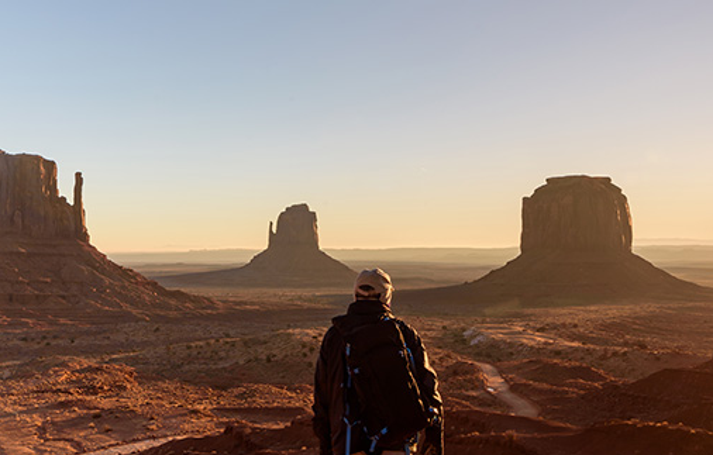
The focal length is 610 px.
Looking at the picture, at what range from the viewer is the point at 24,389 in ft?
89.4

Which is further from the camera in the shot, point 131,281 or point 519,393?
point 131,281

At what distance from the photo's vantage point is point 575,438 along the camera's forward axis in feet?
49.0

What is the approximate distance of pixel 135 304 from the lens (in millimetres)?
64683

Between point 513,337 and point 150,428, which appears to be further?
point 513,337

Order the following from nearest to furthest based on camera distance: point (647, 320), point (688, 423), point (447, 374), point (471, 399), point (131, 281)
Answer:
point (688, 423) < point (471, 399) < point (447, 374) < point (647, 320) < point (131, 281)

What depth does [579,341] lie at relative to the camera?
145 feet

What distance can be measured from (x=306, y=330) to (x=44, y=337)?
2099 centimetres

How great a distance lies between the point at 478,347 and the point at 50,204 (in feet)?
188

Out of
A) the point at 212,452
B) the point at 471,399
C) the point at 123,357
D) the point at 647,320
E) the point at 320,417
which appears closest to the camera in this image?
the point at 320,417

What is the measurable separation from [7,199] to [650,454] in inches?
2909

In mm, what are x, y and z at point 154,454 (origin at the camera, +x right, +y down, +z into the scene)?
(-5088, 5670, 15325)

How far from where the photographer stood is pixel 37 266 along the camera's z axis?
212 feet

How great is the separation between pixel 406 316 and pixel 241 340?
95.2ft

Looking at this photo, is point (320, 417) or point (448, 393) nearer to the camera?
point (320, 417)

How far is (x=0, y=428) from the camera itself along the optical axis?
20750 mm

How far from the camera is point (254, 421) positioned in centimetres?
2252

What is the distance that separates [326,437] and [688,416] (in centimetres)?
1813

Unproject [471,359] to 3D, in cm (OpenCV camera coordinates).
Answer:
(640, 748, 3617)

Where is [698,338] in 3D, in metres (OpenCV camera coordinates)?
(26.22, 8.50, 50.81)

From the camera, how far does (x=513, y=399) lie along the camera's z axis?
25.3 metres

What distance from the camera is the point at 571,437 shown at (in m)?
15.1

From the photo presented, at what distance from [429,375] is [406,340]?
11.9 inches
